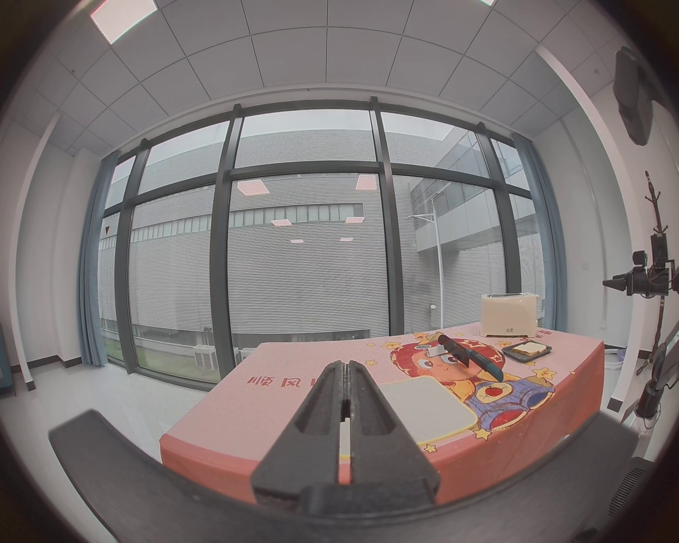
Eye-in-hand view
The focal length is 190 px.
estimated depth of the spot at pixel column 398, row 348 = 0.64 metres
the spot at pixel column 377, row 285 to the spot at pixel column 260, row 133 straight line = 1.86 metres
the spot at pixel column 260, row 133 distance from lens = 1.50 metres
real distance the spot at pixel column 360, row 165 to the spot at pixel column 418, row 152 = 0.68 metres
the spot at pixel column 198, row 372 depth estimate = 1.36 metres
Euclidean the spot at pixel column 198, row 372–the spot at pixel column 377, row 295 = 1.82 metres
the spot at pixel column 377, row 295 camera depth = 1.52 metres
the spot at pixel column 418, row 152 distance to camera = 1.57 metres
